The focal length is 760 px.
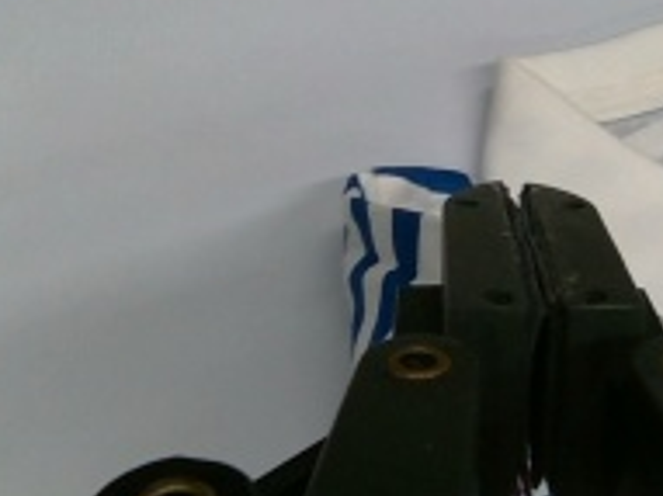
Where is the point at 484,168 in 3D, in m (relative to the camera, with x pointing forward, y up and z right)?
(0.197, 0.021, 0.041)

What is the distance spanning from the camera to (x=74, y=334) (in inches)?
7.10

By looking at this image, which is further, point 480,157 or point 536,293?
point 480,157

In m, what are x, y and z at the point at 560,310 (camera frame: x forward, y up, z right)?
(0.078, -0.007, 0.024)

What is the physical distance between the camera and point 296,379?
0.179 m

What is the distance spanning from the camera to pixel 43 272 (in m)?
0.186

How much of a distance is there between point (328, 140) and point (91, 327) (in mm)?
73

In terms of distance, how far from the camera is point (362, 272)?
17.8 cm

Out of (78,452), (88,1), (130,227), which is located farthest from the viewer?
(88,1)

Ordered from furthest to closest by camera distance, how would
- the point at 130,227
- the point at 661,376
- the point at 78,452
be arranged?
the point at 130,227
the point at 78,452
the point at 661,376

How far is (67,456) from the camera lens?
0.171m

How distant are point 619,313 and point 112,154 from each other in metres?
0.150

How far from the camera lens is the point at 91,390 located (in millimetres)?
176

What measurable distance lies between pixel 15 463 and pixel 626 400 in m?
0.138

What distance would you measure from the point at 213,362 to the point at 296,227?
3.9 cm

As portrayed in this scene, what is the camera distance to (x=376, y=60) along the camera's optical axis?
213 mm

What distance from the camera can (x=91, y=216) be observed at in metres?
0.191

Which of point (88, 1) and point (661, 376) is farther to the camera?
point (88, 1)

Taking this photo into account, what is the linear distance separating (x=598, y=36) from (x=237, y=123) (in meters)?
0.112

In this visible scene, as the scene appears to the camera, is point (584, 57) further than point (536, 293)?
Yes

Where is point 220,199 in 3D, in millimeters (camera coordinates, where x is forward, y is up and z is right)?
(195, 12, -26)

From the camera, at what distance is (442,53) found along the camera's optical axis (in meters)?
0.216

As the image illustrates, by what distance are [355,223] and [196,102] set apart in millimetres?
56
